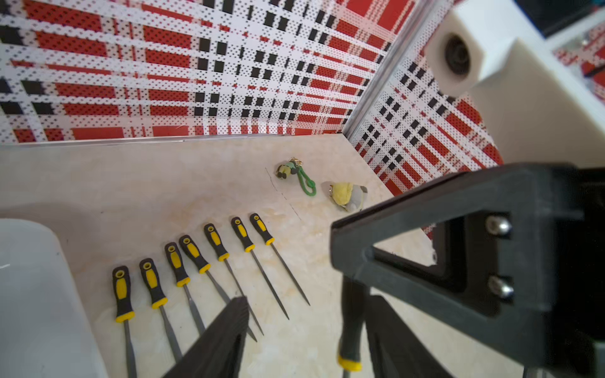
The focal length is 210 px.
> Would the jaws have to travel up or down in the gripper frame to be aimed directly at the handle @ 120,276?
The gripper should go down.
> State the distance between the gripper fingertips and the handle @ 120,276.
About 11.2 inches straight-line.
